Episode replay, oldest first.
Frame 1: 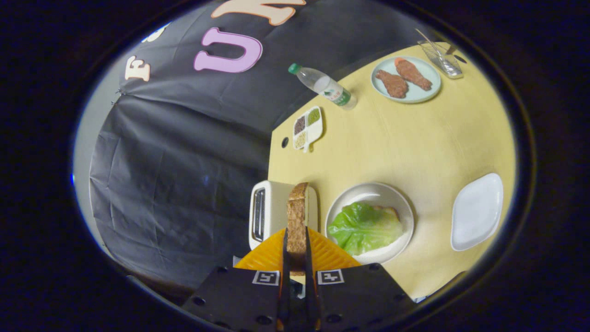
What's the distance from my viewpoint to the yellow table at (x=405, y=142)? That's 26.7 cm.
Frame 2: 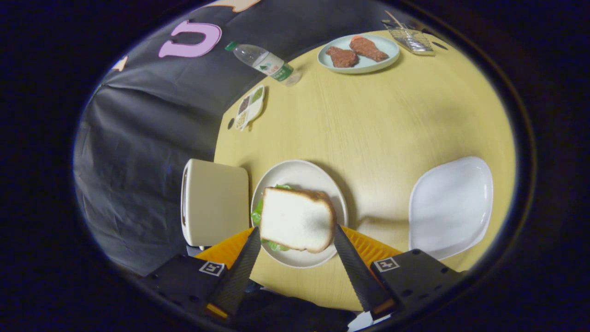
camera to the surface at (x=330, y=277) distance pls About 19.6 cm from the camera.
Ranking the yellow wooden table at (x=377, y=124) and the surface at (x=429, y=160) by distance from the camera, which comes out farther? That's the yellow wooden table at (x=377, y=124).
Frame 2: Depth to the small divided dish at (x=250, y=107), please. Roughly 45.2 cm from the viewpoint.
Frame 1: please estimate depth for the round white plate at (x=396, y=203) About 24.6 cm.
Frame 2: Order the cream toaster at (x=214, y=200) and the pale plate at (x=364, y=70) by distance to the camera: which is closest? Looks like the pale plate.
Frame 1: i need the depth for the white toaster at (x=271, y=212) Approximately 32.3 cm.
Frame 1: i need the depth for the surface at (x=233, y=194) The surface at (x=233, y=194) sits about 81.1 cm away.
